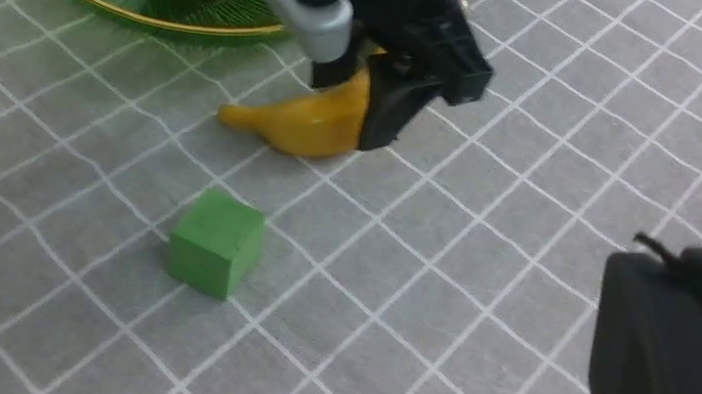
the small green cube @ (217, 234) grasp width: 4.6 cm
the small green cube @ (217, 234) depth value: 46.0 cm
